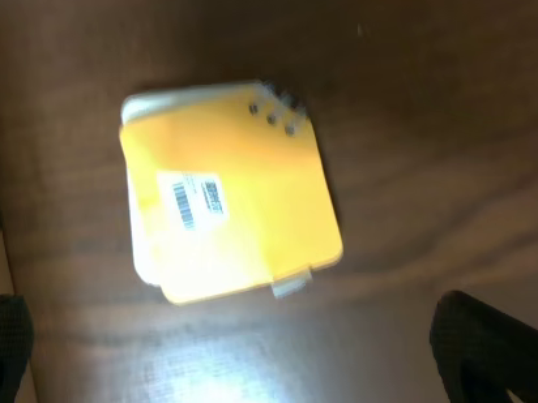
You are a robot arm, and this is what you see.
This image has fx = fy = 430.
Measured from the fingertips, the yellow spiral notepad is 83 millimetres away.
